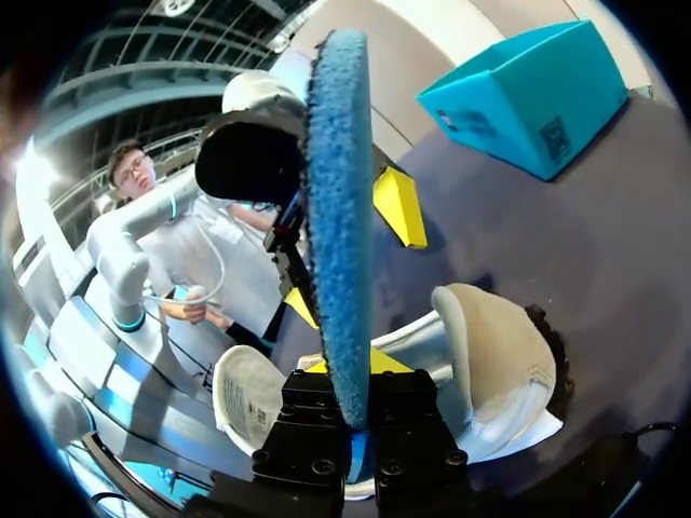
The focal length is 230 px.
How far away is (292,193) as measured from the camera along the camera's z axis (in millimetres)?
178

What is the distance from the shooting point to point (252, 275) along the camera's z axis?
0.71m

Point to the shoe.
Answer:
(487, 367)

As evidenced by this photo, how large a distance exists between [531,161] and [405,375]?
27.0 centimetres

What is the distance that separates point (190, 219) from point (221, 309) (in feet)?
1.08

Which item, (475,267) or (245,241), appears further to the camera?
(245,241)

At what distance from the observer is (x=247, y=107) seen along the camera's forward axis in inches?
6.32

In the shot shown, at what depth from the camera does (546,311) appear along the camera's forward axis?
0.425ft

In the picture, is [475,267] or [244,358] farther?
[475,267]

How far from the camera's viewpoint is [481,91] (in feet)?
0.55

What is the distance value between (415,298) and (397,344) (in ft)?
0.47

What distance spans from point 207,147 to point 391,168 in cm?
12.0

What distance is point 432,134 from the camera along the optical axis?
2.025ft

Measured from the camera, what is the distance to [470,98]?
0.20 m

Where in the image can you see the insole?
[340,215]

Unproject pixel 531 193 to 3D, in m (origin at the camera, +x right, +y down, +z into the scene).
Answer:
(0.199, -0.084, 0.200)

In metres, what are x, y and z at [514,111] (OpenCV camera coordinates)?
(0.152, -0.153, 0.147)

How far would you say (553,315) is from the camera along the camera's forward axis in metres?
0.12

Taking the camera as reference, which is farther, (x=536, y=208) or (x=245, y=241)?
(x=245, y=241)
